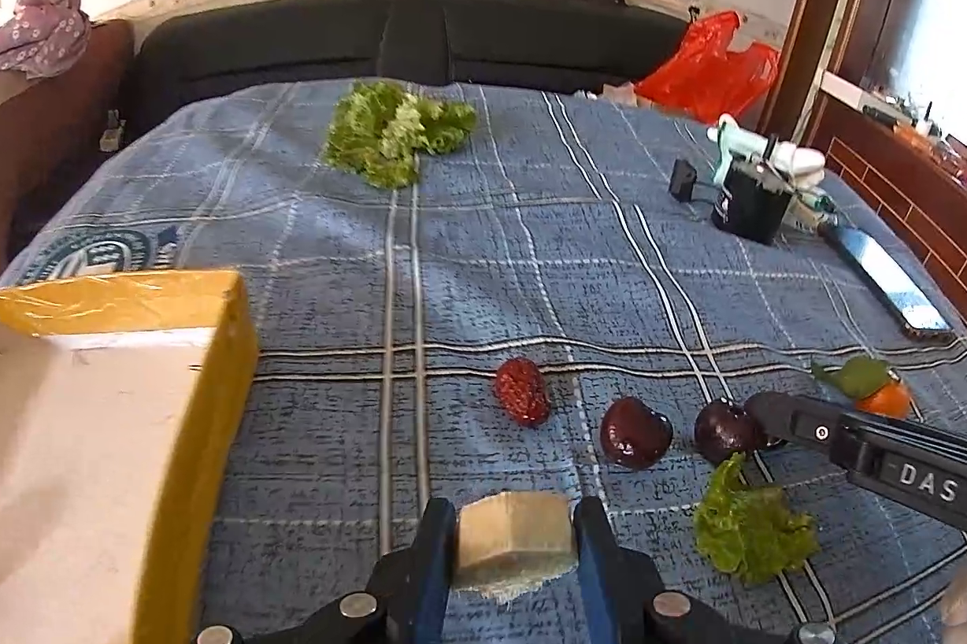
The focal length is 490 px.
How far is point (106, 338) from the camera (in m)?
0.20
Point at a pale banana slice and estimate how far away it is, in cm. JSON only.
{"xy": [515, 539], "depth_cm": 10.2}
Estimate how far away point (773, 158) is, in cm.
34.3
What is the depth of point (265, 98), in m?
0.43
